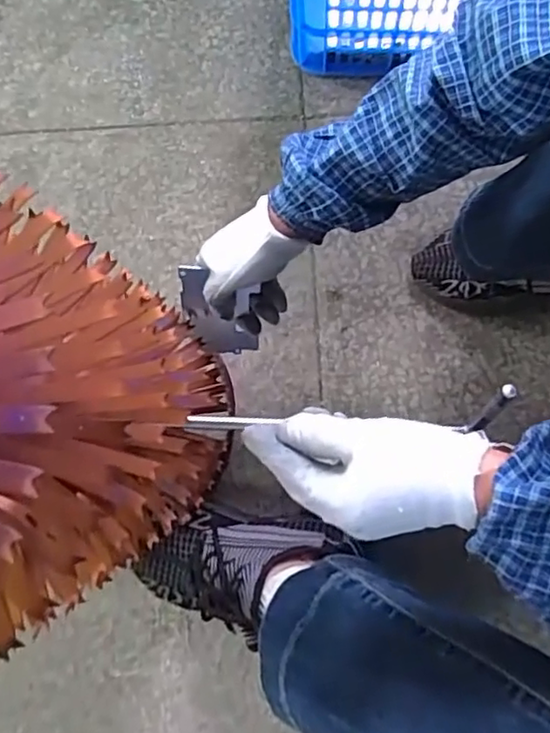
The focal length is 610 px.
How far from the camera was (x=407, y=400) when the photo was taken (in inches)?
26.29

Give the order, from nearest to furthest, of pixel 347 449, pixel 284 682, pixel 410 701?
pixel 347 449 → pixel 410 701 → pixel 284 682

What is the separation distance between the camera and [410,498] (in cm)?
35.5

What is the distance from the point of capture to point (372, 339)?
2.215 feet

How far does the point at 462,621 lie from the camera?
0.461 meters

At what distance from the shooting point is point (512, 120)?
357mm

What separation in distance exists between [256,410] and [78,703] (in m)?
0.309

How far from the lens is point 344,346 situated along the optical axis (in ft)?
2.218

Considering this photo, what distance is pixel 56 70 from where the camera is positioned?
28.63 inches

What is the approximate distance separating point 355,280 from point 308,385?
12.7 cm

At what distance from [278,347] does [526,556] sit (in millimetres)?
386

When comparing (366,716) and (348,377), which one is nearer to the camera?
(366,716)

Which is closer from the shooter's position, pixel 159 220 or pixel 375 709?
pixel 375 709

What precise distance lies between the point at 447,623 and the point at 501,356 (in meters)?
0.305

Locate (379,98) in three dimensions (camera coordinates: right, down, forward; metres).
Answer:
(0.075, -0.192, 0.409)

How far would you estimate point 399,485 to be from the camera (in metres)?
0.357

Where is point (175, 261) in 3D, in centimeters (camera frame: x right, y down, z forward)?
(-11.3, -12.5, 69.8)

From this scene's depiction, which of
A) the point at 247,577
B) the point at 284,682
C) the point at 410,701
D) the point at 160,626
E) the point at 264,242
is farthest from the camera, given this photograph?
the point at 160,626

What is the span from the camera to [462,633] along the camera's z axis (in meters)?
0.443

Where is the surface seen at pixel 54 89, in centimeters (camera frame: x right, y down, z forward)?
(-27.6, -34.7, 72.6)

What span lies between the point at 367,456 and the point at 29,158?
0.580 m

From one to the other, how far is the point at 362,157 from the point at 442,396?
1.073ft

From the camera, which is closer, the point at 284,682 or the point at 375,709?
the point at 375,709
